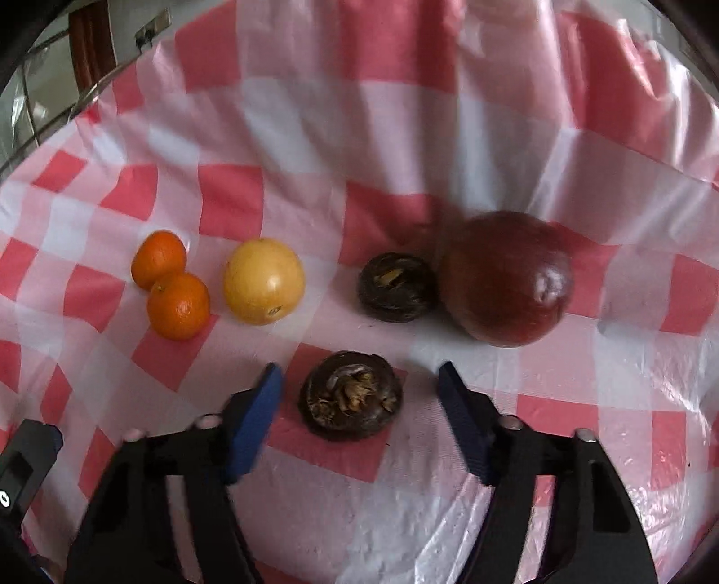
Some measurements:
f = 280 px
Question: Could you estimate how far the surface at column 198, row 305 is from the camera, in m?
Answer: 0.138 m

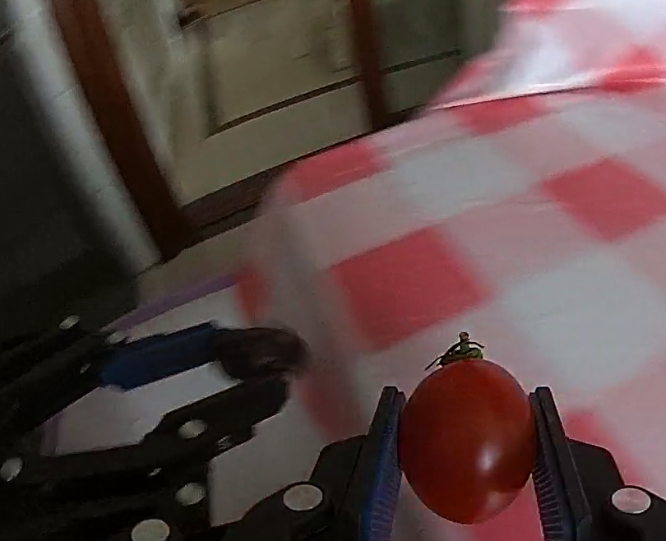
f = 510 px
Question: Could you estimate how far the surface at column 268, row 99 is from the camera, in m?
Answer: 2.286 m

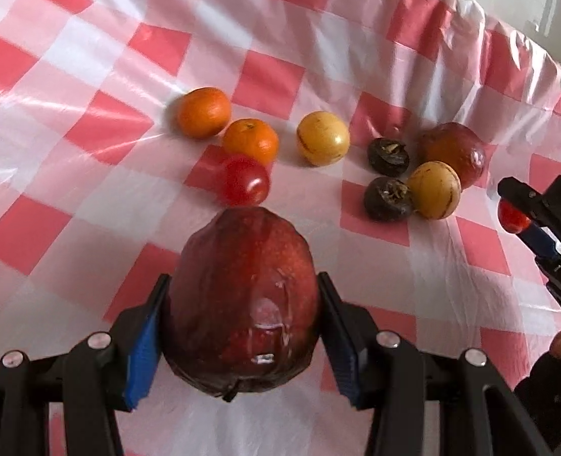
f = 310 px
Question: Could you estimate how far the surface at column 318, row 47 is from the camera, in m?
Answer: 0.244 m

